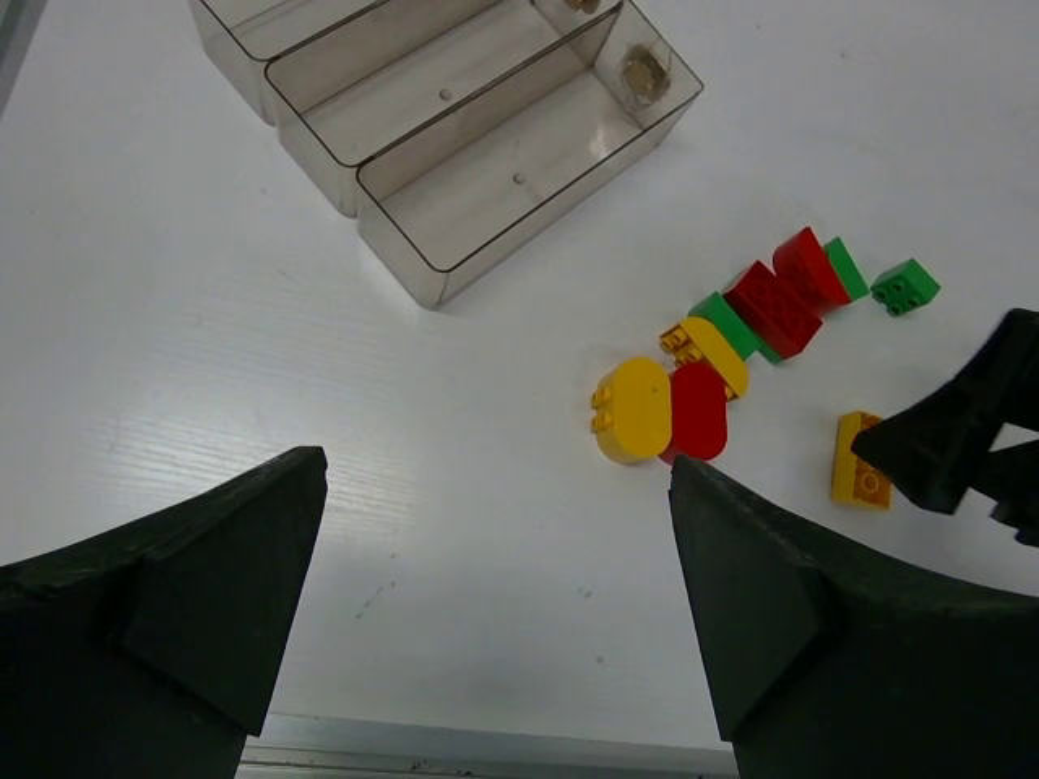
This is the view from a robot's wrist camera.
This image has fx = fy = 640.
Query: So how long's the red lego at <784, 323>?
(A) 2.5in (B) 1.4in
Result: A
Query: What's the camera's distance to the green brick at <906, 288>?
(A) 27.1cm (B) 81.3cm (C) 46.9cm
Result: C
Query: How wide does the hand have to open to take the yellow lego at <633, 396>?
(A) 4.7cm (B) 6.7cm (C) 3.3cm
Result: A
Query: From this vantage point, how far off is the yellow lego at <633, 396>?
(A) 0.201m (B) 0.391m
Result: B
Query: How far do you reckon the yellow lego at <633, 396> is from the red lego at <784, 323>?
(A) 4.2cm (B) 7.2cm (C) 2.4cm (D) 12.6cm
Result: D
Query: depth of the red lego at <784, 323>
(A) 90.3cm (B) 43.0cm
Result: B
